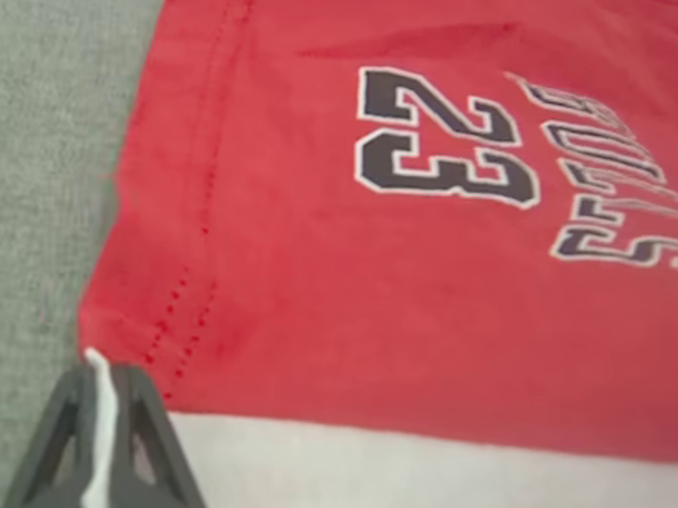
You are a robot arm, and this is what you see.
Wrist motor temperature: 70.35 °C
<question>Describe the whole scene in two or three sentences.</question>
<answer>A red piece of fabric, which looks like a sports jersey, lies flat with a dark number 23 and lettering outlined in white. A grey textured surface is visible on the left and a plain white area runs along the bottom. Grey gripper fingers reach in from the lower left, near a corner of the fabric.</answer>
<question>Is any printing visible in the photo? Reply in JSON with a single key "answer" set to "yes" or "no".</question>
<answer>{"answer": "yes"}</answer>
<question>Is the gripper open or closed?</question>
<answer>Closed or nearly closed</answer>
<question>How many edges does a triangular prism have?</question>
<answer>Nine edges</answer>
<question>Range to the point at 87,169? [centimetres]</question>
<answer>14.0 cm</answer>
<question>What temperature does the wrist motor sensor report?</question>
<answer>70.35 °C</answer>
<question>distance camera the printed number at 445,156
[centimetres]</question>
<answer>16.8 cm</answer>
